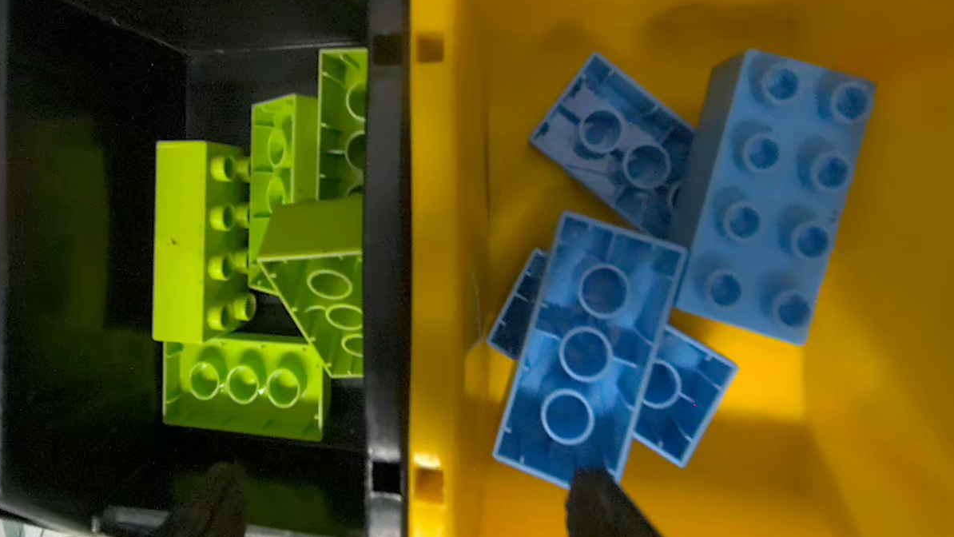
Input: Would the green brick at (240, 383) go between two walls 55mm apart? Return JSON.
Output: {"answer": true}
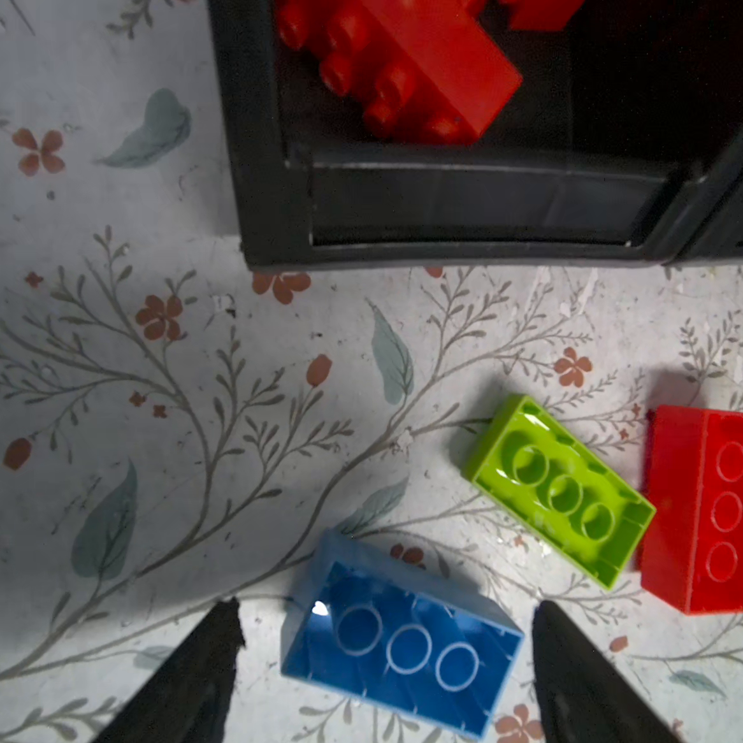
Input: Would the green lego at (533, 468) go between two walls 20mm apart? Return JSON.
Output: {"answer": false}
